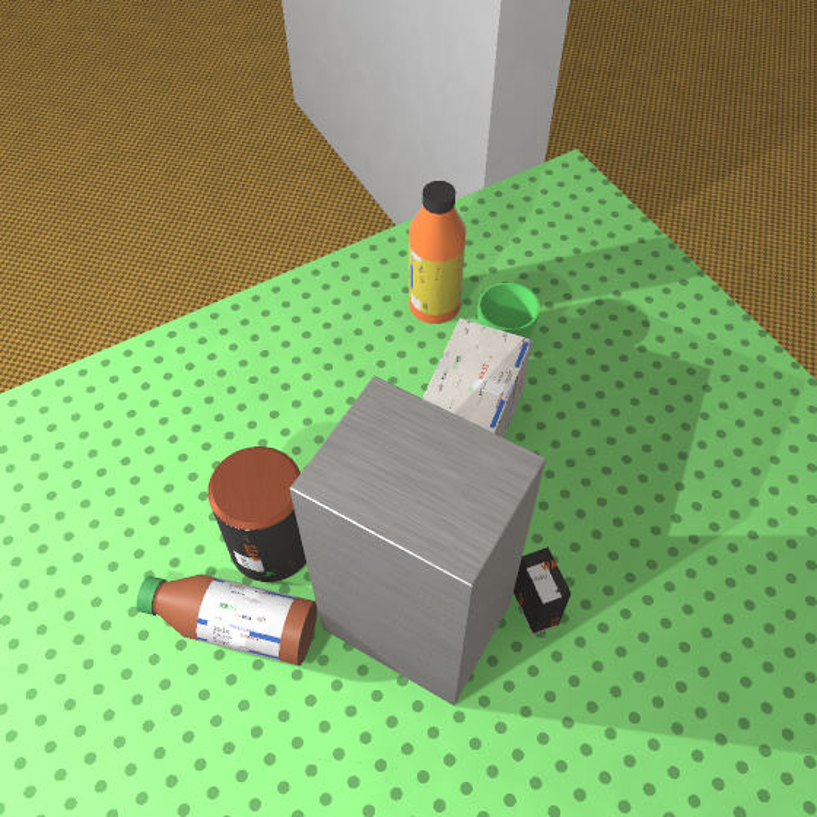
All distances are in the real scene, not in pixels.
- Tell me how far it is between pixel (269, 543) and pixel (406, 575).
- 7.4 inches
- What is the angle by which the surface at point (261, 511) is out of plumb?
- 90 degrees
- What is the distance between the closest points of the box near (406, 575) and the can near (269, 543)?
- 1.7 inches
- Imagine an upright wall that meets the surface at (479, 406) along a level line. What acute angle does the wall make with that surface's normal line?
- 0 degrees
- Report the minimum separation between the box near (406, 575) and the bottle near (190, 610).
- 0.2 inches
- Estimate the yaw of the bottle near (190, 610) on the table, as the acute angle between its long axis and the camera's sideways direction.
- 14 degrees
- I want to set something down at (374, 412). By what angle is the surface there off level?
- 0 degrees
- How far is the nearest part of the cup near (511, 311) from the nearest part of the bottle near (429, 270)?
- 1.1 inches
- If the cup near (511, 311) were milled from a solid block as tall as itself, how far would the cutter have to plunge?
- 2.0 inches
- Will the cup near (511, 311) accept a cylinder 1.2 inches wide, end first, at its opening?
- yep
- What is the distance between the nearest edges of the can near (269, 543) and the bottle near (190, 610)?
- 0.6 inches
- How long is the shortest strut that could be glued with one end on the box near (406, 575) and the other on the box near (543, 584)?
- 0.3 inches
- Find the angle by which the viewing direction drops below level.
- 56 degrees
